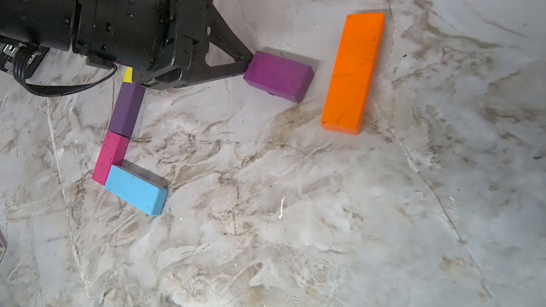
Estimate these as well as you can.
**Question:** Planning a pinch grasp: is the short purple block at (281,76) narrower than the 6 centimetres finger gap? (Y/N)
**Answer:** Y

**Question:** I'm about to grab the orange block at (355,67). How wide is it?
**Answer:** 3 centimetres

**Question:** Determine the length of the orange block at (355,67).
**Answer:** 9 centimetres

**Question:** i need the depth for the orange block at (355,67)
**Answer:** 23 centimetres

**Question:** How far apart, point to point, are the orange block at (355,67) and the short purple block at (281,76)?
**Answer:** 6 centimetres

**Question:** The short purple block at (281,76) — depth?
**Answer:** 26 centimetres

